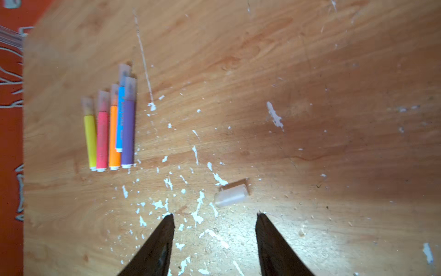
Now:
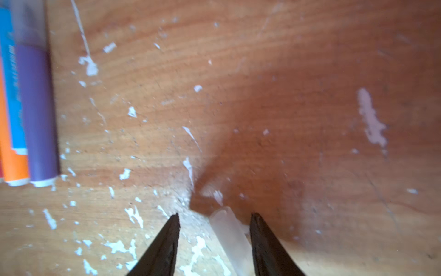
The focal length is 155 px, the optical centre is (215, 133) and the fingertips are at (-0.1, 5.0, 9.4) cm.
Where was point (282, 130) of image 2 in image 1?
[236, 126]
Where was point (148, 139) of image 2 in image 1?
[176, 138]
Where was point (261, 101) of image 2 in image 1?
[226, 113]
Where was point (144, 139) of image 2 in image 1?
[175, 139]
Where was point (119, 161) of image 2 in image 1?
[162, 152]
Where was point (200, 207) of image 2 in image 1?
[201, 173]
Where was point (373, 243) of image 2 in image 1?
[288, 182]
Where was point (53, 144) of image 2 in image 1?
[132, 146]
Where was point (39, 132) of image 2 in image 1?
[127, 140]
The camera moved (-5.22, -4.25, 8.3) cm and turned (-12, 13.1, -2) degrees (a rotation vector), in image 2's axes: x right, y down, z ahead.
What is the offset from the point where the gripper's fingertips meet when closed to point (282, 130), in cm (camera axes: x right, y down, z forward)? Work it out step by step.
In image 1: (236, 126)
Lens distortion: small
Corrected for the turn = (236, 126) rotated by (12, -13.1, 2) degrees = (201, 93)
Shift in x = 201 - 282 = -81 px
Pixels from centre = 201 - 215 = -14 px
Depth = (focal length · move right - pixels from centre · move ahead) / shift = (155 · (-5.22) - (-14) · 8.3) / (-81) = (-809.1 - (-116.2)) / (-81) = -692.9 / (-81) = 8.6 cm
Right of the camera = (x - centre x) · depth / focal length = (282 - 215) · 8.6 / 155 = 3.7 cm
Down from the camera = (y - centre y) · depth / focal length = (130 - 133) · 8.6 / 155 = -0.2 cm
Offset = (right, down, depth) - fingertips = (3.7, -0.2, 8.6) - (-0.1, 5.0, 9.4) = (3.8, -5.2, -0.8) cm
Would the fingertips close on that exact spot? no
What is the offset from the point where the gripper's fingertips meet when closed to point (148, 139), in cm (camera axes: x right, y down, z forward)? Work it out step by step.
In image 1: (176, 138)
Lens distortion: small
Corrected for the turn = (176, 138) rotated by (12, -13.1, 2) degrees = (134, 102)
Shift in y = 102 - 139 = -37 px
Pixels from centre = 102 - 133 = -31 px
Depth = (focal length · move down - pixels from centre · move ahead) / shift = (155 · (-4.25) - (-31) · 8.3) / (-37) = (-658.75 - (-257.3)) / (-37) = -401.45 / (-37) = 10.8 cm
Right of the camera = (x - centre x) · depth / focal length = (148 - 215) · 10.8 / 155 = -4.7 cm
Down from the camera = (y - centre y) · depth / focal length = (139 - 133) · 10.8 / 155 = 0.4 cm
Offset = (right, down, depth) - fingertips = (-4.7, 0.4, 10.8) - (-0.1, 5.0, 9.4) = (-4.6, -4.6, 1.4) cm
Would the fingertips close on that exact spot? no
